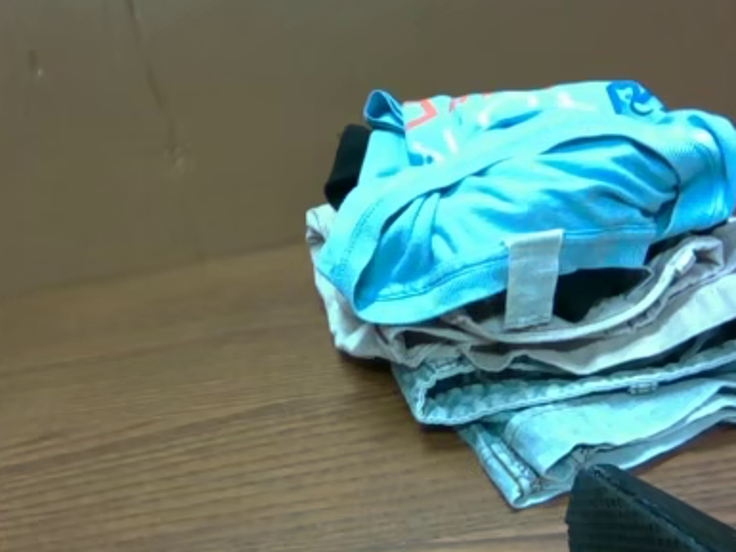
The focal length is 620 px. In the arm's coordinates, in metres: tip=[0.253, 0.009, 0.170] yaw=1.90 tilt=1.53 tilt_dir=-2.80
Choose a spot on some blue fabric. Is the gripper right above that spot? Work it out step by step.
Blue fabric: at (570, 157)
Spot straight below the gripper: below the picture
Gap right in the picture ≈ 0.138 m
Gap up in the picture ≈ 0.231 m
Picture right, in the arm's axes = (cos(yaw), sin(yaw)) = (cos(1.90), sin(1.90)) = (-0.323, 0.946)
Picture up, in the arm's axes = (-sin(yaw), cos(yaw)) = (-0.946, -0.323)
Move = gap right × picture right + gap up × picture up = 0.138 × (-0.323, 0.946) + 0.231 × (-0.946, -0.323) = (-0.263, 0.056) m
New position = tip + move = (0.253, 0.009) + (-0.263, 0.056) = (-0.010, 0.065) m
Distance to move = √((-0.263)² + 0.056²) = 0.269 m
Lined up (within 0.02 m)? 0.269 ≥ 0.02, so no
